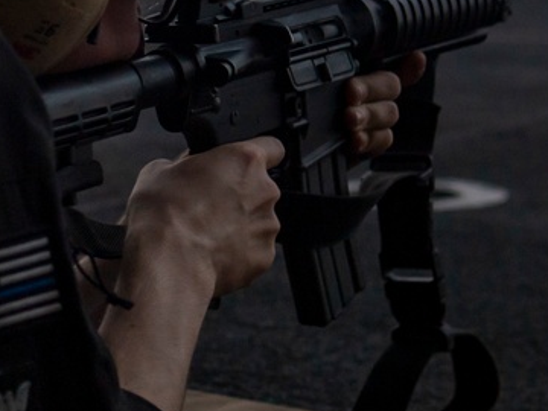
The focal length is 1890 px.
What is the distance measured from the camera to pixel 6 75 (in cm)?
150

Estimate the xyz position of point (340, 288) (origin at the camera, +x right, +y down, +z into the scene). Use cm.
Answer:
(10, 12, 281)

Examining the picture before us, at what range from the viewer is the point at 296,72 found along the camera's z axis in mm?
2511

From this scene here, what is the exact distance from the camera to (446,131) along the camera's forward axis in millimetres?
6799

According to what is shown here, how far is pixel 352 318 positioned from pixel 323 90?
174 centimetres

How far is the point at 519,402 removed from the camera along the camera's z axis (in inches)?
144

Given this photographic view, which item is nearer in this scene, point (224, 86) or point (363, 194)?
point (224, 86)

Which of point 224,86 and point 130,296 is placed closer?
point 130,296

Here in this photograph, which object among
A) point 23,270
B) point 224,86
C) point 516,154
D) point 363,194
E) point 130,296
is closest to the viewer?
point 23,270

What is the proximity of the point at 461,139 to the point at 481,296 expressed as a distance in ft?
7.42

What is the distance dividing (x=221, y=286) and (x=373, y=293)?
2546 millimetres

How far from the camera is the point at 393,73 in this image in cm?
289

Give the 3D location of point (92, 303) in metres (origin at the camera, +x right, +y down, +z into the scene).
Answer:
(-0.24, 0.13, 2.55)

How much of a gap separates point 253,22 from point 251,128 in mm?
148

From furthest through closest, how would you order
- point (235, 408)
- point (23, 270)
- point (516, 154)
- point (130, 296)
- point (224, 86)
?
point (516, 154) > point (235, 408) > point (224, 86) > point (130, 296) > point (23, 270)

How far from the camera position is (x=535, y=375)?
3.85 meters

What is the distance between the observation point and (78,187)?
2037 mm

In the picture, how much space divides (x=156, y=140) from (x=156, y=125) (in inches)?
15.4

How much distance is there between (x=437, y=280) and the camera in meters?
3.21

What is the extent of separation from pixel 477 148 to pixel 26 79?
16.6 ft

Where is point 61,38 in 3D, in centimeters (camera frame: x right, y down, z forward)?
(-20, -15, 175)

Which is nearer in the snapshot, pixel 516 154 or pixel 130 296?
pixel 130 296

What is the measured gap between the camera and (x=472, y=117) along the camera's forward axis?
23.5 ft
